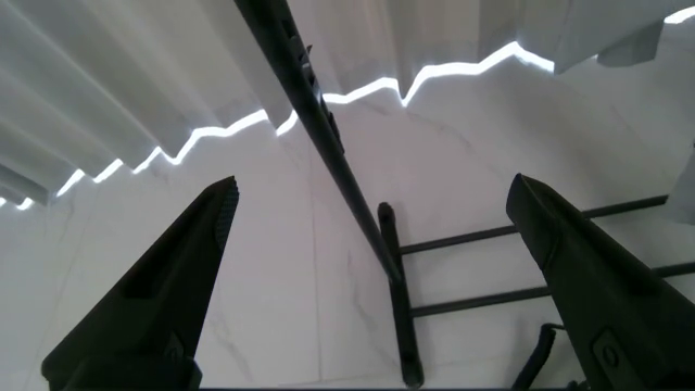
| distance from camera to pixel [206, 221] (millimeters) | 191 |
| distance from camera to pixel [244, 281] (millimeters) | 894 |
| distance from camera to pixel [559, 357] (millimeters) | 642 |
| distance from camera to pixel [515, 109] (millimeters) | 955 |
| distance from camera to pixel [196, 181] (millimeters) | 1131 |
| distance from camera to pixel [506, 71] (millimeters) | 1031 |
